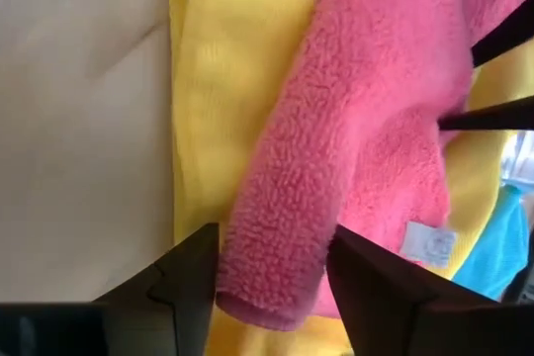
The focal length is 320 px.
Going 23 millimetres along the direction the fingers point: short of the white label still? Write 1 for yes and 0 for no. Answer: 1
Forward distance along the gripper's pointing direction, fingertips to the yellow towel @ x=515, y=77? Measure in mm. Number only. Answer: 109
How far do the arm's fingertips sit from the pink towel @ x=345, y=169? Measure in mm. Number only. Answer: 32
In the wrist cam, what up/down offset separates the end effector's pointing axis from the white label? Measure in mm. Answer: down: 31
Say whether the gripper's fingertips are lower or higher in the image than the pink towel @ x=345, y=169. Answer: lower
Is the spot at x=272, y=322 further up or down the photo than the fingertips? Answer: down
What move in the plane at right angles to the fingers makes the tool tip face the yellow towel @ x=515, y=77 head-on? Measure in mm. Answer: right: 154 / up: 47
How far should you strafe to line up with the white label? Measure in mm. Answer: right: 84
